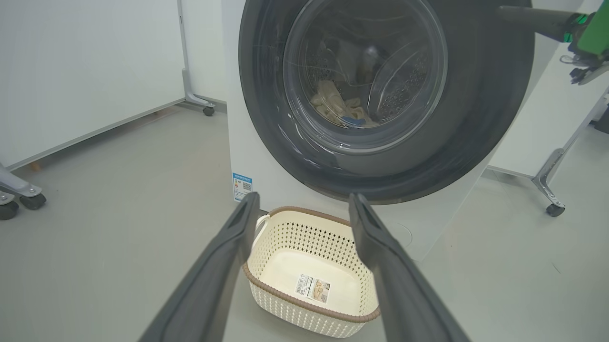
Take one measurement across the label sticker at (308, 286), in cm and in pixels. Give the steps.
Physical span: about 7.9 cm
Opposite edges: (297, 283), (328, 293)
Span in pixels = sqrt((328 - 297)^2 + (293 - 283)^2) = 33 px
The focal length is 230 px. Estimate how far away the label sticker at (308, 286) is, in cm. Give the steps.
Depth = focal length * physical span / span in pixels = 230 * 7.9 / 33 = 55.1 cm
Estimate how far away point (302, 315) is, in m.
0.423
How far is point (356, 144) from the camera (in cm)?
50.7
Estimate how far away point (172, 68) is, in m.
1.301
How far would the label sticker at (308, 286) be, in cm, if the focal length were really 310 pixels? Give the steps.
Depth = focal length * physical span / span in pixels = 310 * 7.9 / 33 = 74.2 cm
